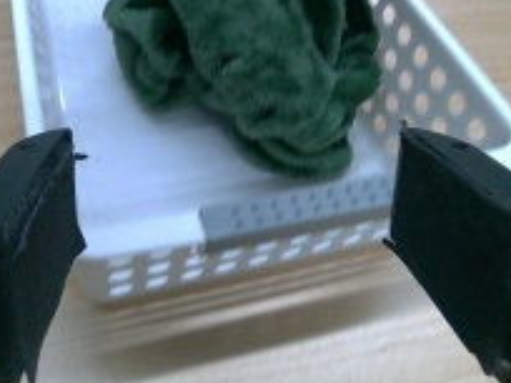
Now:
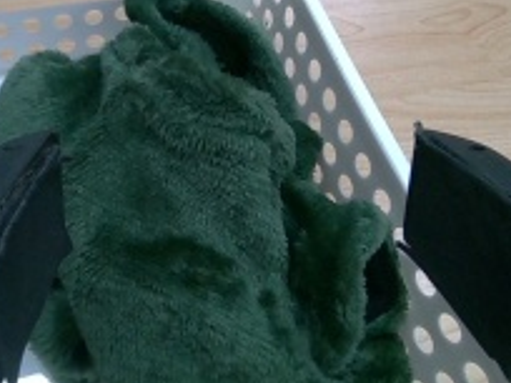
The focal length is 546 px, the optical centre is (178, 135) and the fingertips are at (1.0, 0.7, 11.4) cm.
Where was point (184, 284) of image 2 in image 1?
out of view
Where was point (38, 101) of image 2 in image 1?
out of view
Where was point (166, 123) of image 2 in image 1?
out of view
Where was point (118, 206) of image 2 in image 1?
out of view
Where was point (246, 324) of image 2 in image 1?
[272, 1]
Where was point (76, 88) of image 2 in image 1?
out of view
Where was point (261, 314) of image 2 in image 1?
[281, 5]
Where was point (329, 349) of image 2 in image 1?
[324, 30]
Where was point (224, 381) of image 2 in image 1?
[260, 30]
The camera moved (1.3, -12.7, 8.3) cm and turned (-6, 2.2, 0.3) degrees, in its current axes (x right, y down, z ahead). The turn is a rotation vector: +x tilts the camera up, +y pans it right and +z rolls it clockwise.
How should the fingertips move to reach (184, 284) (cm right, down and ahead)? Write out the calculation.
Match in image 1: out of view, so can't triangulate
Depth: about 13.5 cm
Right of the camera = (x - centre x) * depth / focal length = (184 - 178) * 13.5 / 546 = 0.1 cm
Down from the camera = (y - centre y) * depth / focal length = (284 - 135) * 13.5 / 546 = 3.7 cm
Offset = (right, down, depth) - fingertips = (0.1, 3.7, 13.5) - (1.0, 0.7, 11.4) = (-0.9, 3.0, 2.1) cm
Between the fingers? no
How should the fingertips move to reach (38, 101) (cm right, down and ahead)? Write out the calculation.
Match in image 1: out of view, so can't triangulate
Depth: about 15.4 cm
Right of the camera = (x - centre x) * depth / focal length = (38 - 178) * 15.4 / 546 = -3.9 cm
Down from the camera = (y - centre y) * depth / focal length = (101 - 135) * 15.4 / 546 = -1.0 cm
Offset = (right, down, depth) - fingertips = (-3.9, -1.0, 15.4) - (1.0, 0.7, 11.4) = (-4.9, -1.7, 4.0) cm
Between the fingers? no
